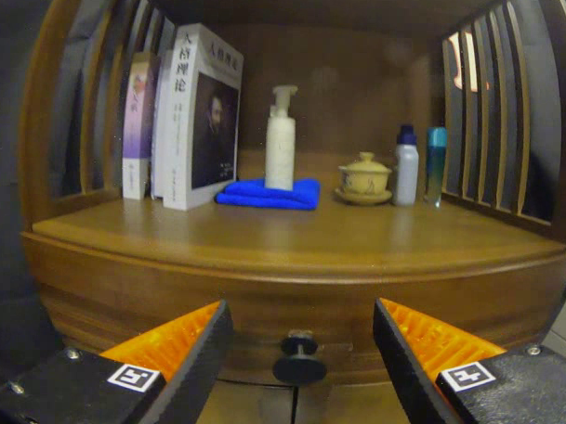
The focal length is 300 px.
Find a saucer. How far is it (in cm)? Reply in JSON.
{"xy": [364, 199], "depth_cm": 42.9}
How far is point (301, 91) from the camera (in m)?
0.538
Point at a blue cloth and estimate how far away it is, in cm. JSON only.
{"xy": [244, 193], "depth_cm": 40.8}
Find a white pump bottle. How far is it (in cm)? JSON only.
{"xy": [282, 125], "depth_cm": 43.9}
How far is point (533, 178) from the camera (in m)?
0.299
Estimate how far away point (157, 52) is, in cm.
43.3
